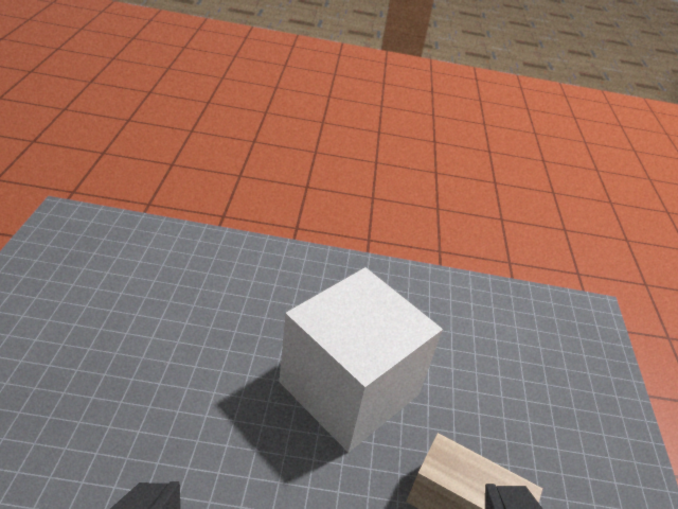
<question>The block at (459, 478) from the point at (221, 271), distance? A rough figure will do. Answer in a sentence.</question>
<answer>A straight line from the block at (459, 478) to the point at (221, 271) would be 0.19 meters long.</answer>
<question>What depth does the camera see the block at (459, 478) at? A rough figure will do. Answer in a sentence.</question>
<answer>The camera sees the block at (459, 478) at a depth of 0.25 meters.</answer>
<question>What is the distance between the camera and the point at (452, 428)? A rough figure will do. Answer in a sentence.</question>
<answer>Seen from the camera, the point at (452, 428) lies at a depth of 0.30 meters.</answer>
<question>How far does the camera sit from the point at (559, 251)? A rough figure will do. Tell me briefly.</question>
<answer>The point at (559, 251) sits 0.42 meters from the camera.</answer>
